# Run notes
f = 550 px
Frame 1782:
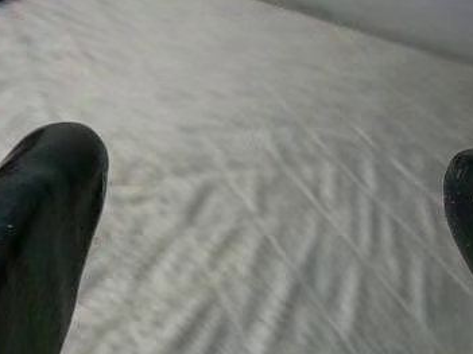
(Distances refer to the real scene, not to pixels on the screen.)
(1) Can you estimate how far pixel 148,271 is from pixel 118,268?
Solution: 0.032 metres
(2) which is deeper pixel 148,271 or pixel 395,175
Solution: pixel 395,175
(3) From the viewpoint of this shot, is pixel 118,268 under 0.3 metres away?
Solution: no
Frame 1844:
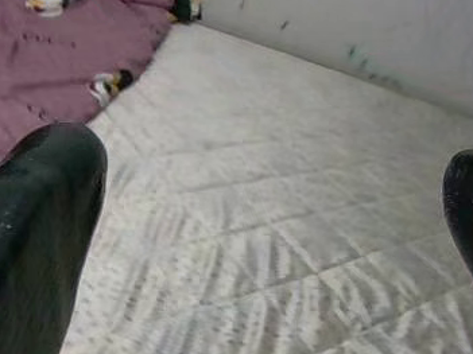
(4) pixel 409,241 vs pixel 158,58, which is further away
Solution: pixel 158,58
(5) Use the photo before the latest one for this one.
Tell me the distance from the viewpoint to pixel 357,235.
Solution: 0.692 metres
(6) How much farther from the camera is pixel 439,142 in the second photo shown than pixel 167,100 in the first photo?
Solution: 0.317 metres
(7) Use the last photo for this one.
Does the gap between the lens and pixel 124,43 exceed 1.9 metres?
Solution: no
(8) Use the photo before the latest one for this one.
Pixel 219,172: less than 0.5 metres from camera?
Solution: no
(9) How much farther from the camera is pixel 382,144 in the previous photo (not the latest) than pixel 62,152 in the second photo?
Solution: 0.788 metres
